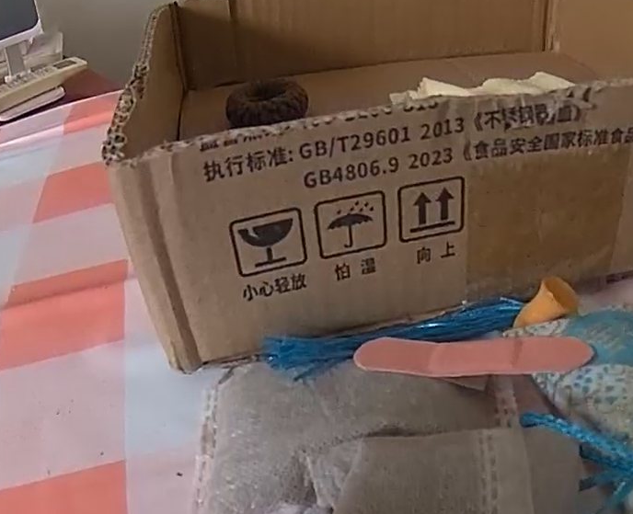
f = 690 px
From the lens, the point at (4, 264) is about 30 centimetres away.
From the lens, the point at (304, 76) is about 41 centimetres away.
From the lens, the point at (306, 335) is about 22 centimetres away.
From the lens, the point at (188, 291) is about 20 centimetres away.
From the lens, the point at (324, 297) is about 21 centimetres away.
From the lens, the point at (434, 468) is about 14 centimetres away.
